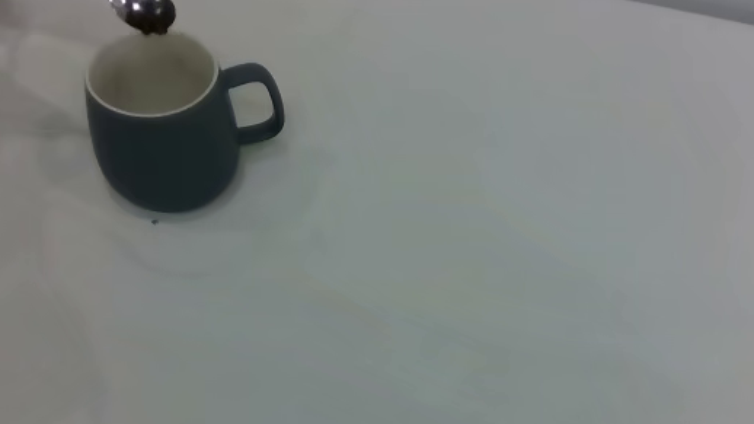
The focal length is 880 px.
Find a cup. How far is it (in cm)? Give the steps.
Pixel: (159, 149)
Endpoints: (89, 123), (283, 123)
Span in the image = 283 - 89 = 194 px
Actual span ≈ 13.0 cm
Distance = focal length * actual span / span in the image = 880 * 13.0 / 194 = 59.0 cm
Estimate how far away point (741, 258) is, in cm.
59.3
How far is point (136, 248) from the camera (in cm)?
57.9
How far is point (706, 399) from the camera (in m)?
0.537
